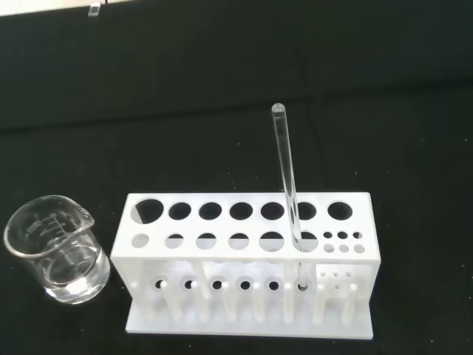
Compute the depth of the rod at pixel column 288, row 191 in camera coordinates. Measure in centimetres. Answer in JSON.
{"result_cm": 31.3}
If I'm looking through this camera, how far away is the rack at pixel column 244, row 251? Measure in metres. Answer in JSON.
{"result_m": 0.377}
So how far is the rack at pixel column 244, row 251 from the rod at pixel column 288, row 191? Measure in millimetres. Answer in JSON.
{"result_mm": 87}
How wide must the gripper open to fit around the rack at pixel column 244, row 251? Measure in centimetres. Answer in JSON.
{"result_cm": 13.1}
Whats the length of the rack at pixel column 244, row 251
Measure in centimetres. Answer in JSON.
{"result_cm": 22.5}
